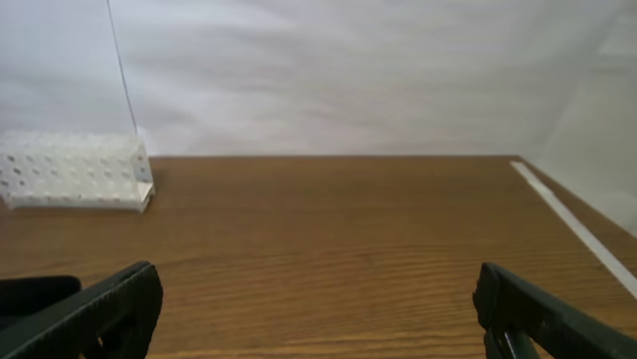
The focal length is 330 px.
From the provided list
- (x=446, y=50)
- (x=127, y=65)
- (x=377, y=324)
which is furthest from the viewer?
(x=446, y=50)

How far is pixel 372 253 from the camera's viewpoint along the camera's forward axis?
42.2 centimetres

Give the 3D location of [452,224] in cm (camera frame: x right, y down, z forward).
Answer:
(20.1, 6.2, 48.8)

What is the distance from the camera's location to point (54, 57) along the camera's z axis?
1.593ft

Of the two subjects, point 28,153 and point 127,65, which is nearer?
point 28,153

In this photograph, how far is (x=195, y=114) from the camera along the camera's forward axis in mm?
561

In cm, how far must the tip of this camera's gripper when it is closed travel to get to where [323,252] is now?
32.5

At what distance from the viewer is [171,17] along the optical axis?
48.1 cm

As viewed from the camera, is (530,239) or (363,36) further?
(363,36)

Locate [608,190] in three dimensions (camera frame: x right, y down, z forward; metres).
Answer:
(0.727, 0.019, 0.807)

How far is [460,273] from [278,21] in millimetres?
448

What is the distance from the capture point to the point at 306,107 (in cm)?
58.6

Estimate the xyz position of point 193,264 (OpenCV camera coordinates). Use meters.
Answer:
(-0.148, 0.096, 0.383)

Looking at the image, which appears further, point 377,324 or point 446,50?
point 446,50

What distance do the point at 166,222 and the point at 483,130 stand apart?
615 mm

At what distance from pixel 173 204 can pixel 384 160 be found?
39.7cm

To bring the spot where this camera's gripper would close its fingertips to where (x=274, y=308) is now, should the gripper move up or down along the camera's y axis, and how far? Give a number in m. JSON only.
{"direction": "down", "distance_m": 0.103}

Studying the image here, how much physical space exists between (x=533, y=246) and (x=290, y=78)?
456 mm

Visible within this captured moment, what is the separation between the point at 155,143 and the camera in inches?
22.70

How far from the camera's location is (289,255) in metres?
0.408

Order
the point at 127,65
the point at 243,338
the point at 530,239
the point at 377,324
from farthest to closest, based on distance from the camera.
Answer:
the point at 127,65 > the point at 530,239 > the point at 377,324 > the point at 243,338

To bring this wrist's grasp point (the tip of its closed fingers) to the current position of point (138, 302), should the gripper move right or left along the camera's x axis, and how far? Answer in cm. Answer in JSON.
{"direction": "left", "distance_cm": 4.7}

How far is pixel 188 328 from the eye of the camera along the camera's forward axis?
314 mm

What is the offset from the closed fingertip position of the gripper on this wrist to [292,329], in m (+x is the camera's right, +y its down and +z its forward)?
(-0.027, 0.116, 0.224)

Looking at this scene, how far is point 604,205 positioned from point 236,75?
952 mm

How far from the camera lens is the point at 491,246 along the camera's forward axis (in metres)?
0.452

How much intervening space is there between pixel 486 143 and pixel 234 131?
1.699 ft
